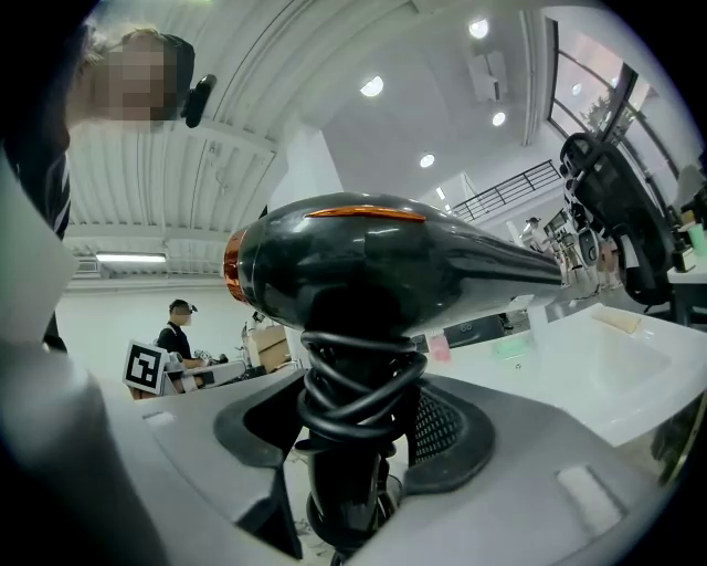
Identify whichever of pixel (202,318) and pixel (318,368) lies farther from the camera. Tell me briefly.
My answer is pixel (202,318).
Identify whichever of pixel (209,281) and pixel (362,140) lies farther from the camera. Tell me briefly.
My answer is pixel (362,140).
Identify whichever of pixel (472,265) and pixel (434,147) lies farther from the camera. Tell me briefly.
My answer is pixel (434,147).
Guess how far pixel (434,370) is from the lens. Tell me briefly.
The depth is 0.52 meters.
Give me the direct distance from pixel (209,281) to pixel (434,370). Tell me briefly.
It's about 4.27 meters.
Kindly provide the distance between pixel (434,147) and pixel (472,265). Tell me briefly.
6.47 meters or so.
